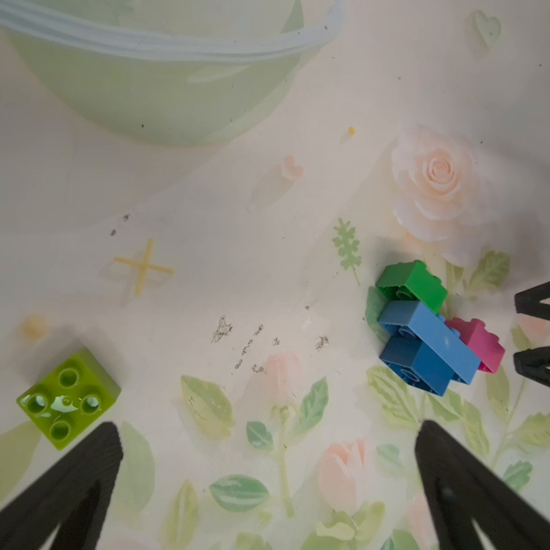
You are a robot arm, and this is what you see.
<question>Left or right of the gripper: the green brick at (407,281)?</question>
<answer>From what I can see, right.</answer>
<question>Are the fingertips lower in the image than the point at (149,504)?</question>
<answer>No.</answer>
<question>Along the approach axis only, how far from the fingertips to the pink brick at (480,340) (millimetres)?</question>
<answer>111 mm from the fingertips.</answer>
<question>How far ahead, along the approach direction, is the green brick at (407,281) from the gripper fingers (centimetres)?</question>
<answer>12 cm.</answer>
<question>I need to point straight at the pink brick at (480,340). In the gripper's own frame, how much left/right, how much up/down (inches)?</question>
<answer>You'd move 6 in right and 2 in down.</answer>
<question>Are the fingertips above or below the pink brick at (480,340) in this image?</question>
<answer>In the image, the fingertips are below the pink brick at (480,340).</answer>
